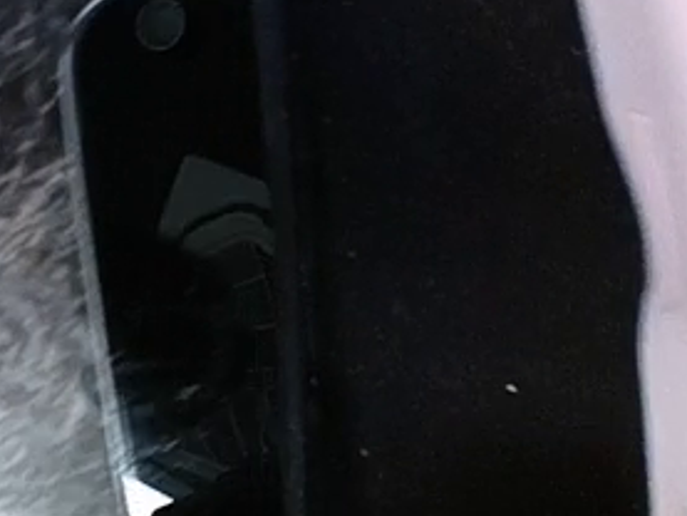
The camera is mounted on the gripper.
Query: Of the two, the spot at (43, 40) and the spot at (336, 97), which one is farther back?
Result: spot at (43, 40)
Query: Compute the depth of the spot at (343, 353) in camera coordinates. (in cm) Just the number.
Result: 9.1
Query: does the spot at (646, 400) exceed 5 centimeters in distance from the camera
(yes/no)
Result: Yes.
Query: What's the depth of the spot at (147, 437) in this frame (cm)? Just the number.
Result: 10.1
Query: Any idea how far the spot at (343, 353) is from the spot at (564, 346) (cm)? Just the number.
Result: 2.4
